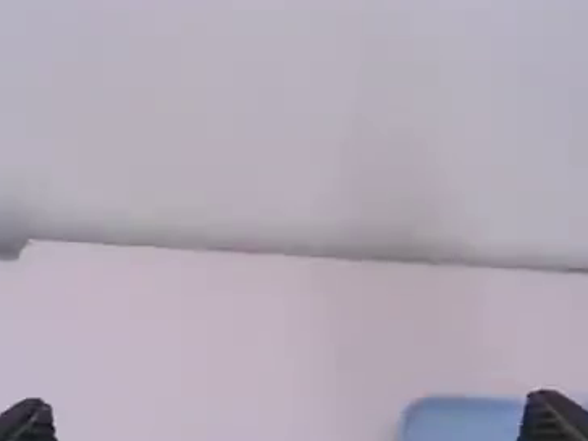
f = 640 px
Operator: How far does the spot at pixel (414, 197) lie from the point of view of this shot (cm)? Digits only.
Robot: 58.9
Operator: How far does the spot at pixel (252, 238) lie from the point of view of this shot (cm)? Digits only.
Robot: 61.7
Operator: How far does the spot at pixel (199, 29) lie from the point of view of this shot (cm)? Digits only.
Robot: 49.0
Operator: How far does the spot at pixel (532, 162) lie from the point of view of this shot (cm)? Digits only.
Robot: 56.6
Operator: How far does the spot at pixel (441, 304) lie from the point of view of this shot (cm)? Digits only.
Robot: 57.1
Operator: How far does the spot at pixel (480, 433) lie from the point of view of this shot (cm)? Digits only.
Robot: 46.2
